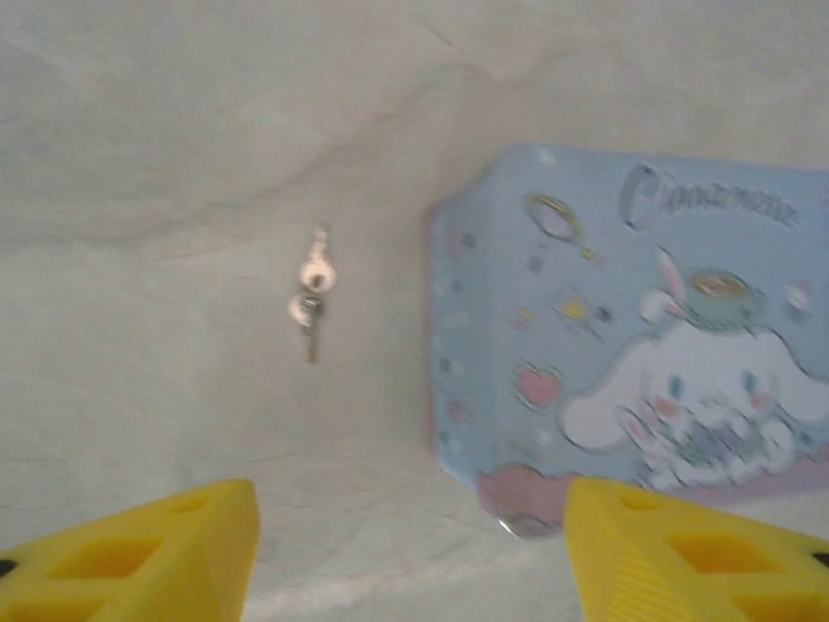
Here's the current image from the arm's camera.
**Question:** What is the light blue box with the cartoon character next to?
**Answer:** Two small keys

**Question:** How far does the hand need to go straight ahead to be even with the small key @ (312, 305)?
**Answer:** 13.0 cm

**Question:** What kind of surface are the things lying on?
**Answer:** They are on a pale, greyish surface with faint marble-like veins.

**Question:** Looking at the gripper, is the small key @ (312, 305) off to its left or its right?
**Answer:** left

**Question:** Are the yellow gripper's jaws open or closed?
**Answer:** Open

